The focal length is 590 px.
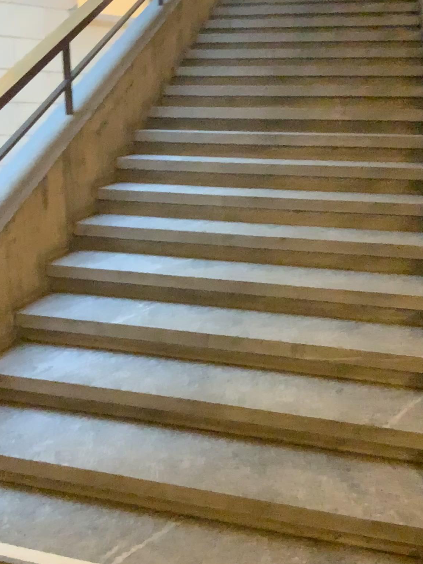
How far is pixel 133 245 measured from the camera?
3.15m

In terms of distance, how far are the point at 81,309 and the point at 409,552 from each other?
5.56 feet

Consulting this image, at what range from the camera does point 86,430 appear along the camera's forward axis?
229 centimetres

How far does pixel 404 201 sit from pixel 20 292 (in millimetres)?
2070

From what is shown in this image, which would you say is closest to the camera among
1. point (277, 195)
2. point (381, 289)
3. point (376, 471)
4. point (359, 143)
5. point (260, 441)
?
point (376, 471)

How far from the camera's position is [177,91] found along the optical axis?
14.7 feet

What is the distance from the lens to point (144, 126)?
13.4ft

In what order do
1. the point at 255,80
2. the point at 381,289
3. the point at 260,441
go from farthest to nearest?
the point at 255,80
the point at 381,289
the point at 260,441

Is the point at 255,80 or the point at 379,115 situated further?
the point at 255,80

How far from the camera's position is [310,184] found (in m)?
3.49

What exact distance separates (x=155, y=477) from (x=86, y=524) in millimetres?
276

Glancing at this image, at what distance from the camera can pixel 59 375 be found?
243 centimetres

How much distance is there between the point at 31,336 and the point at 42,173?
0.82 m

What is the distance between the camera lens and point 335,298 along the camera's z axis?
2.72 metres

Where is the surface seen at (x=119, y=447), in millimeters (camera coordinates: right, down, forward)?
(-341, 615, 2178)

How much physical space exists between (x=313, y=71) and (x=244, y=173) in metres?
1.53

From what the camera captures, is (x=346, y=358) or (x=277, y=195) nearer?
(x=346, y=358)

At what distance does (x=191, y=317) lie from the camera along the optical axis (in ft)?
8.88

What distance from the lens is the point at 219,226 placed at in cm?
324

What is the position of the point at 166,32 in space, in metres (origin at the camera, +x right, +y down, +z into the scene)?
(-0.35, -1.93, 4.58)

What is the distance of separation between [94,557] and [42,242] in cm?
162

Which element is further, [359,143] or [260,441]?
[359,143]

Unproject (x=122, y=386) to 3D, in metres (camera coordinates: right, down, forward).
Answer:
(-0.36, 0.42, 2.37)
